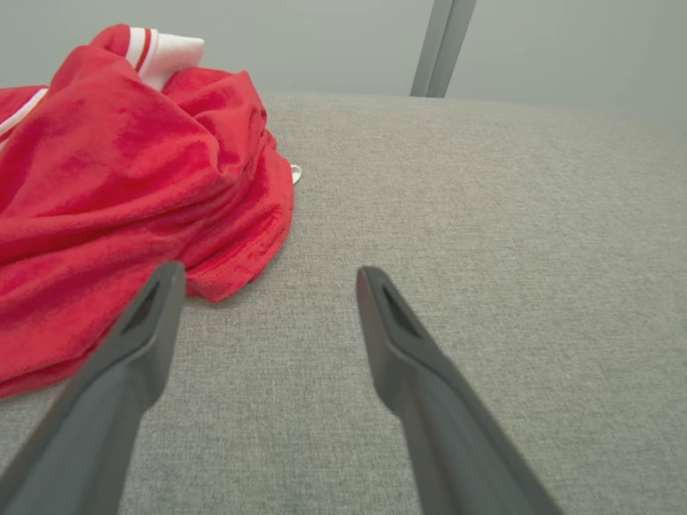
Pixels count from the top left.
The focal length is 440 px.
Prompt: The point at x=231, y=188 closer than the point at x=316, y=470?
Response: No.

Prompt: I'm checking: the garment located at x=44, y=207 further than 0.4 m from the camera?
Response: No.

